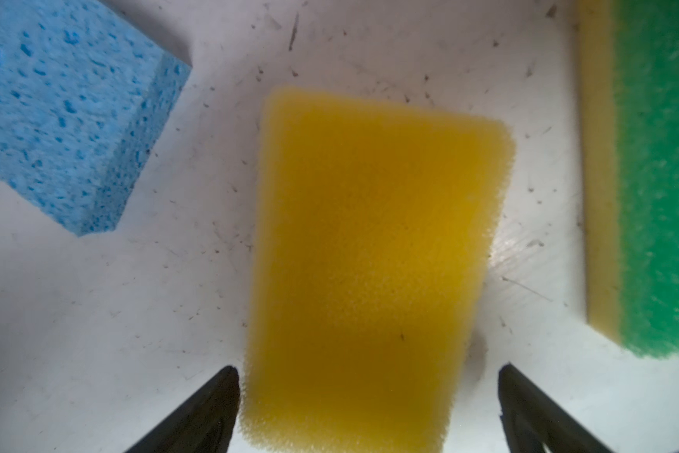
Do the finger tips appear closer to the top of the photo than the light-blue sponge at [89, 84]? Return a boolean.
False.
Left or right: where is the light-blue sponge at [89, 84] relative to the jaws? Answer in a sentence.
Relative to the gripper, the light-blue sponge at [89, 84] is on the left.
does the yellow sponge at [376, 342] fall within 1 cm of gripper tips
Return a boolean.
False
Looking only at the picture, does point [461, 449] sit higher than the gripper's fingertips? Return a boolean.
False.
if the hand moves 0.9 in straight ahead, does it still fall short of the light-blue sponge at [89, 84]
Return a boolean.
True
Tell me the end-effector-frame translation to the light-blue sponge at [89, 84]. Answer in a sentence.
The fingertips will meet the light-blue sponge at [89, 84] after a gripper-frame move of 9.7 cm to the left, 9.0 cm up and 3.8 cm forward.
